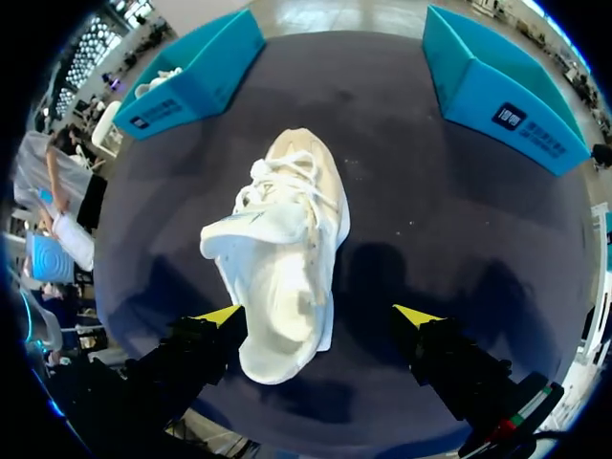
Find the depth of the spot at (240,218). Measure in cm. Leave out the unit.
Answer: 11.1
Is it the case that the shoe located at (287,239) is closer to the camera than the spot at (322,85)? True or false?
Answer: true
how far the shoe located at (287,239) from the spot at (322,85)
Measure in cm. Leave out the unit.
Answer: 32.8
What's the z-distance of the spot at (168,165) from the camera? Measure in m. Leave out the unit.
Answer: 0.327
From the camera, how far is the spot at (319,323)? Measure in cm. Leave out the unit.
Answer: 16.5
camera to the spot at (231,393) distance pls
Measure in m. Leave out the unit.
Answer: 0.243
